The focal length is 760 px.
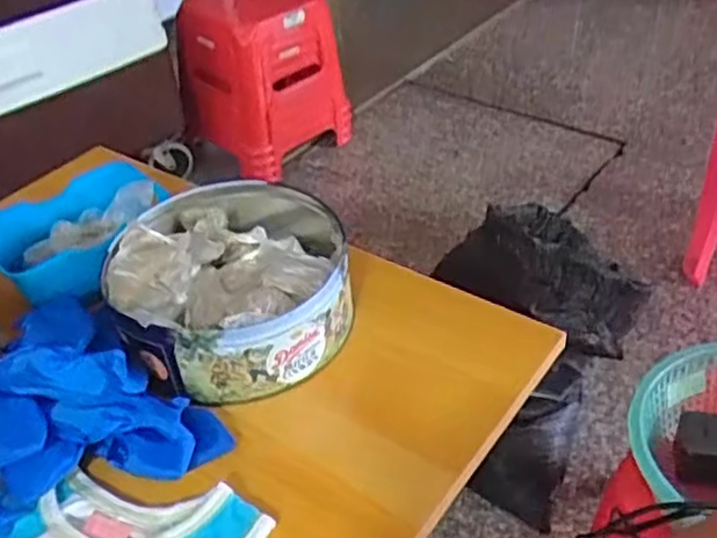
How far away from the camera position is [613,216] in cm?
139.9

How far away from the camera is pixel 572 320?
0.960 meters

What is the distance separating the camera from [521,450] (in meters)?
0.985

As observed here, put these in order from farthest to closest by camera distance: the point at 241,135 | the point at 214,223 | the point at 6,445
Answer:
the point at 241,135
the point at 214,223
the point at 6,445

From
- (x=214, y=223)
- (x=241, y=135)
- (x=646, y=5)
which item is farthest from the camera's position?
(x=646, y=5)

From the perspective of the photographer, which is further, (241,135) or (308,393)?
(241,135)

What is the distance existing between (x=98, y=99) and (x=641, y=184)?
1.037m

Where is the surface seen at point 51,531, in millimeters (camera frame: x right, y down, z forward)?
(-193, 166, 476)

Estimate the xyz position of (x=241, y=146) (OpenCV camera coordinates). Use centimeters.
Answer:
(-23.5, -24.7, 152.7)

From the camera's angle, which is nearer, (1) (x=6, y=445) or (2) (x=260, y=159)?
(1) (x=6, y=445)

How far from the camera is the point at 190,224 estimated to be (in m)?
0.664

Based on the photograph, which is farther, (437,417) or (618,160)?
(618,160)

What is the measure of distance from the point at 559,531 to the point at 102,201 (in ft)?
2.245

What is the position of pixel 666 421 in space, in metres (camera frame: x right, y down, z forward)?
(0.307, 0.152, 0.753)

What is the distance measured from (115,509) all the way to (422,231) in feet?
3.416

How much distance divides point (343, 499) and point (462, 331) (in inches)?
6.49

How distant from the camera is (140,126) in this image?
145.4cm

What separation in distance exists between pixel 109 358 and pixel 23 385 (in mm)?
64

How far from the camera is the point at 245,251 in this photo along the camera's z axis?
644 millimetres

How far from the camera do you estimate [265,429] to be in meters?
0.536

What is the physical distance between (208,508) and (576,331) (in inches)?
24.14

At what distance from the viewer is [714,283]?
49.41 inches

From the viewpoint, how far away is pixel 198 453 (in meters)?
0.518
